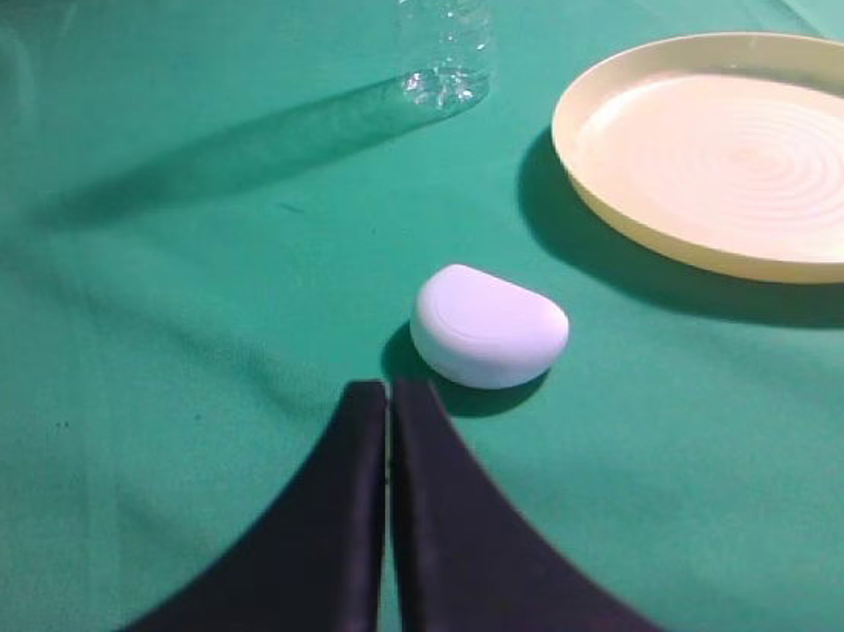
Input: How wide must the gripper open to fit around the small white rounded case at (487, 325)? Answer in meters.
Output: 0.055 m
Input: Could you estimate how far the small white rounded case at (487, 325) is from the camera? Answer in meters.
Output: 0.271 m
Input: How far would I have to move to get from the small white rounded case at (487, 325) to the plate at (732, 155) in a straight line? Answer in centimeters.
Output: 17.3 cm
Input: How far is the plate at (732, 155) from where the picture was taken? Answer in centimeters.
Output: 36.1 cm
